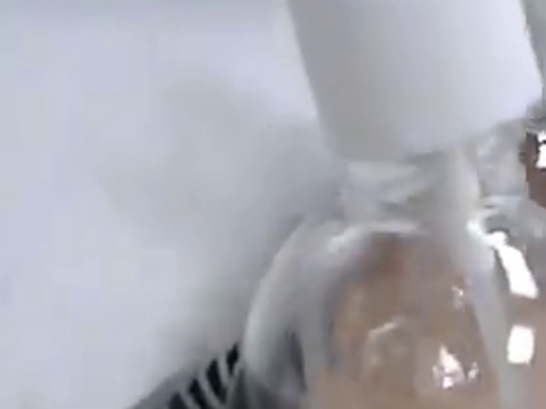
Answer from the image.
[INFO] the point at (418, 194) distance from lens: 3.5 inches
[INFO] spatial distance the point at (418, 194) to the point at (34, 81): 10.8 inches
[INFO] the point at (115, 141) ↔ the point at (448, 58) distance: 10.0 inches
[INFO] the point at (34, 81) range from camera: 13.4 inches
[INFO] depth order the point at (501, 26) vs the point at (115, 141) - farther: the point at (115, 141)
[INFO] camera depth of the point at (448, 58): 3.2 inches
